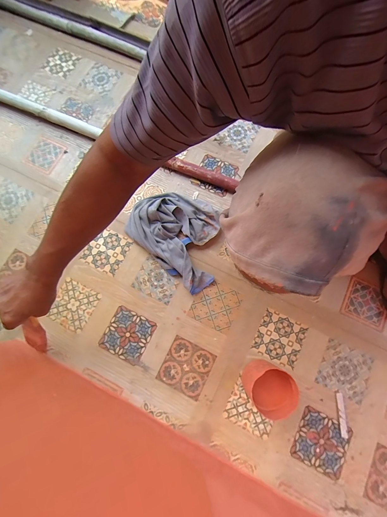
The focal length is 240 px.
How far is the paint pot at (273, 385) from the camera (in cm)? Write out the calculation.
Edges: (252, 360), (289, 415)
Real span ≈ 14.0 cm
Apparent span = √((289 - 252)² + (415 - 360)²) = 66 px
Depth = focal length · real span / apparent span = 240 · 14.0 / 66 = 50.9 cm
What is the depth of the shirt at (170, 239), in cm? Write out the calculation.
Edges: (134, 205), (214, 279)
Real span ≈ 28.7 cm
Apparent span = √((214 - 134)² + (279 - 205)²) = 109 px
Depth = focal length · real span / apparent span = 240 · 28.7 / 109 = 63.2 cm
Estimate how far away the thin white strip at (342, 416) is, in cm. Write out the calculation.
Edges: (338, 392), (345, 440)
Real span ≈ 11.0 cm
Apparent span = √((345 - 338)² + (440 - 392)²) = 49 px
Depth = focal length · real span / apparent span = 240 · 11.0 / 49 = 53.9 cm
